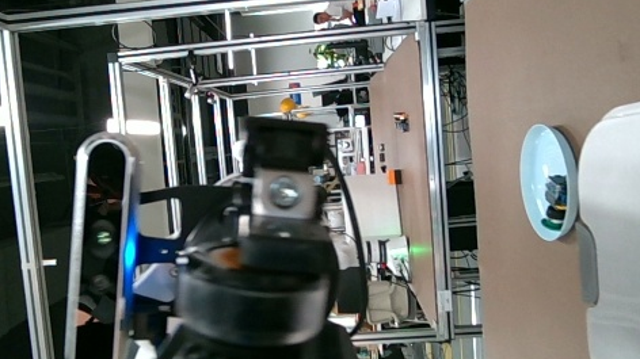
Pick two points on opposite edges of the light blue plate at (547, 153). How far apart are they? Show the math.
Actual size ≈ 17.3 cm
Opposite edges: (548, 126), (548, 240)
Apparent size = 240 - 126 = 114 px
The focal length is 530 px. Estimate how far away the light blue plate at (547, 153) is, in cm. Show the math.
Distance from the camera = focal length × actual size / apparent size = 530 × 17.3 / 114 = 80.4 cm
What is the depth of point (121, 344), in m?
0.268
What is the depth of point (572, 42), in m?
0.726
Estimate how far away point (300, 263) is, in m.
0.131
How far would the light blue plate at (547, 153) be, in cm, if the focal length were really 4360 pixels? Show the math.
Distance from the camera = focal length × actual size / apparent size = 4360 × 17.3 / 114 = 661.6 cm
